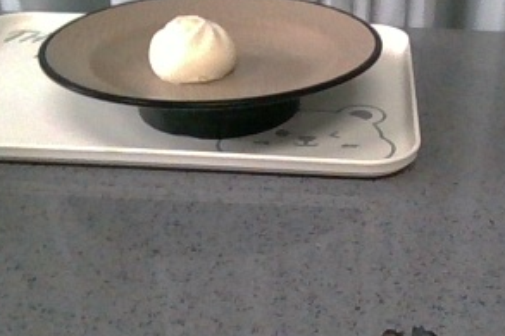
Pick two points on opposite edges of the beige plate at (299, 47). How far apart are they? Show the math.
Actual span ≈ 22.2 cm
Edge pixels: (40, 57), (379, 43)
Span in the image = √((379 - 40)² + (57 - 43)²) = 339 px
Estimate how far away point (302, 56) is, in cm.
50.7
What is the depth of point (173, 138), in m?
0.448
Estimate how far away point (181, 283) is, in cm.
32.2
